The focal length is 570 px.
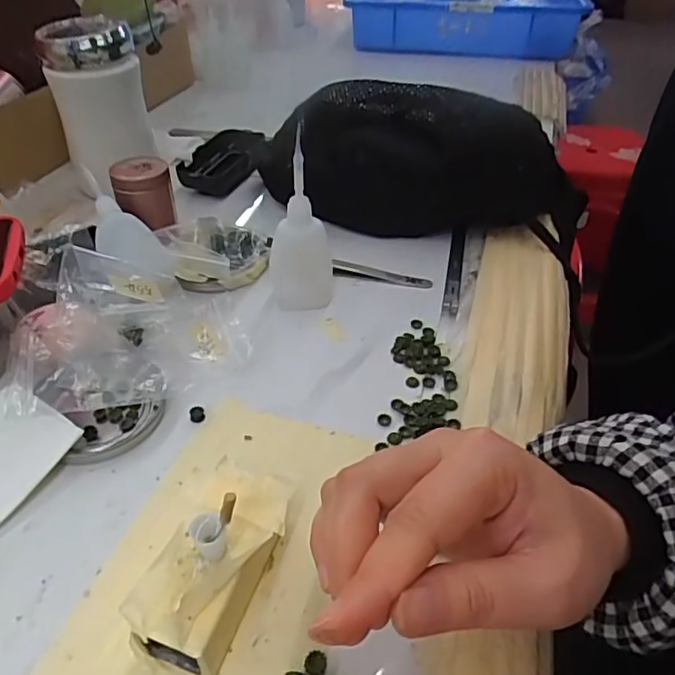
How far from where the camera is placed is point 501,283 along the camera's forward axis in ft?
1.41

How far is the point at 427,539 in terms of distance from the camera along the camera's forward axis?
0.17 meters

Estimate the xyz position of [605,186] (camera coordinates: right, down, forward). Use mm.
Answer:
(629, -355, 1343)

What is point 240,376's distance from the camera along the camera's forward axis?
35.1cm

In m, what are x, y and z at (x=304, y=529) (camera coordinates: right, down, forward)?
(-0.016, 0.095, 0.282)

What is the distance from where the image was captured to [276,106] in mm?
950

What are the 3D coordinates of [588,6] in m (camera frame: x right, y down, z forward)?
(0.361, -0.478, 0.820)

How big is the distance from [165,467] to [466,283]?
25.7 centimetres

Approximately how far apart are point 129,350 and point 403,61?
2.616 feet

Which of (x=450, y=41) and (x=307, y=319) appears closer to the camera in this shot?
(x=307, y=319)

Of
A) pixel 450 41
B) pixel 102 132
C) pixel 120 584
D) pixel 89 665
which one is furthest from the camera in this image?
pixel 450 41

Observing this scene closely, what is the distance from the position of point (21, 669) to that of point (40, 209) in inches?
16.24

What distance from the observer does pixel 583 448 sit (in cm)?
26.8

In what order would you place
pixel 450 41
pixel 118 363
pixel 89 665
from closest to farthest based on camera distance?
pixel 89 665, pixel 118 363, pixel 450 41

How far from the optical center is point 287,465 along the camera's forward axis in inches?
12.15

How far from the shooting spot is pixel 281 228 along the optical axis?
38.5 centimetres

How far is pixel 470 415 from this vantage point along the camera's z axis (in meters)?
0.33

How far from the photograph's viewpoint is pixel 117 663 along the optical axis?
233 mm

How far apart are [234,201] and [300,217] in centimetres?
19.5

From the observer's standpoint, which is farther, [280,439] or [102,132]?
[102,132]

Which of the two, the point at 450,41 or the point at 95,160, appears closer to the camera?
the point at 95,160

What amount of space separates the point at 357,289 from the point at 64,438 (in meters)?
0.23

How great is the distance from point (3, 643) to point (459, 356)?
28.3 centimetres
